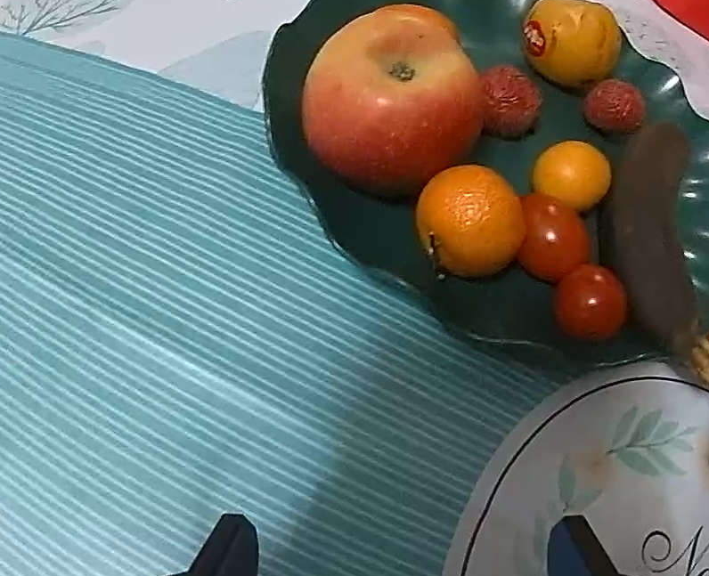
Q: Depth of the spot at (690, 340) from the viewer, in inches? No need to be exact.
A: Close to 7 inches.
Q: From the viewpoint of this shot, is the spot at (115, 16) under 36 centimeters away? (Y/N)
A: Y
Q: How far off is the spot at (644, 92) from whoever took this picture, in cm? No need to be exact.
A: About 27 centimeters from the camera.
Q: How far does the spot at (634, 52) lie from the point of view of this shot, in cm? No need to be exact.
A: 28 centimeters or so.
